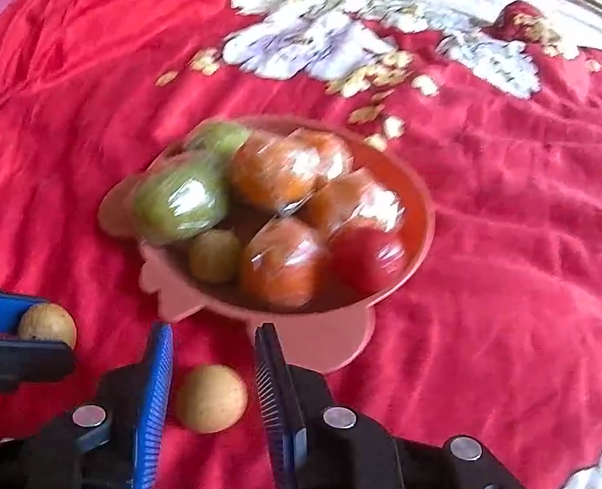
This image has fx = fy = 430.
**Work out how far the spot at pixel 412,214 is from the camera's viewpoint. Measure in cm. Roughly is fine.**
I'd say 20 centimetres.

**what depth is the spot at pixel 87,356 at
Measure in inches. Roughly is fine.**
Around 6 inches.

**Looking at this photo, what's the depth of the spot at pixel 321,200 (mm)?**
Somewhere near 189 millimetres.

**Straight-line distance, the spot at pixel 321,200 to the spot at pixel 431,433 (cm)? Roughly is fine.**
It comes to 11 centimetres.

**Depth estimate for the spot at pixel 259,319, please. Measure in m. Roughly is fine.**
The spot at pixel 259,319 sits about 0.16 metres away.

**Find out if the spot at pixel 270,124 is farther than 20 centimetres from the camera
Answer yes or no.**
Yes.

